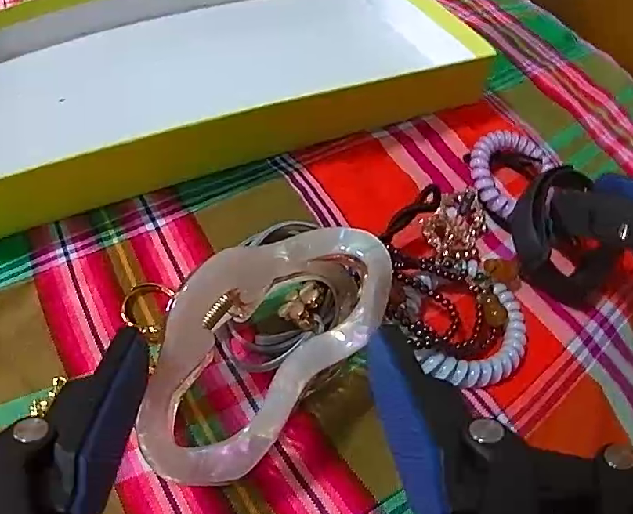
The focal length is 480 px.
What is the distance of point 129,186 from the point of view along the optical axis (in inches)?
6.94

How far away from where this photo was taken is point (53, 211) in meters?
0.167

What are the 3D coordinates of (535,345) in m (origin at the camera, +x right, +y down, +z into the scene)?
(0.084, 0.035, 0.170)

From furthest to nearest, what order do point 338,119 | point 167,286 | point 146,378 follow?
point 338,119 > point 167,286 > point 146,378

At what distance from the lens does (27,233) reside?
0.553 feet

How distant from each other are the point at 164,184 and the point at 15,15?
160 millimetres

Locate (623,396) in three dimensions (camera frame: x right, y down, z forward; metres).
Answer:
(0.125, 0.059, 0.160)

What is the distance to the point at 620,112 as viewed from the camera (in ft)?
0.918

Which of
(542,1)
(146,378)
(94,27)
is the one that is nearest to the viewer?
(146,378)

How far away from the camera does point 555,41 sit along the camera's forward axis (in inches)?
12.54

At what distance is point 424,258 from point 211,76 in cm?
14.3

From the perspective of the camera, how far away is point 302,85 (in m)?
0.237

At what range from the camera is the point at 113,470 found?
7.9 centimetres

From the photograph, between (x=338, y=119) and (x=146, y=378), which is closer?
(x=146, y=378)

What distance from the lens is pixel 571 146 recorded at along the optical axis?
0.812ft

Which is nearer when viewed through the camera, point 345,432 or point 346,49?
point 345,432

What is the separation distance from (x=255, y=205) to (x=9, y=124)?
5.32 inches

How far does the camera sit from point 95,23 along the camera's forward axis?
0.244 m

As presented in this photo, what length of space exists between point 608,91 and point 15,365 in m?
0.386

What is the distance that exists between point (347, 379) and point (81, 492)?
0.341 feet

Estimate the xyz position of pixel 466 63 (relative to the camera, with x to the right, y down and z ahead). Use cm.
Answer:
(7.6, -9.3, 21.7)

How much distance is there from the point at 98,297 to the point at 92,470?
0.325 ft

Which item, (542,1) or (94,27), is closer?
(94,27)
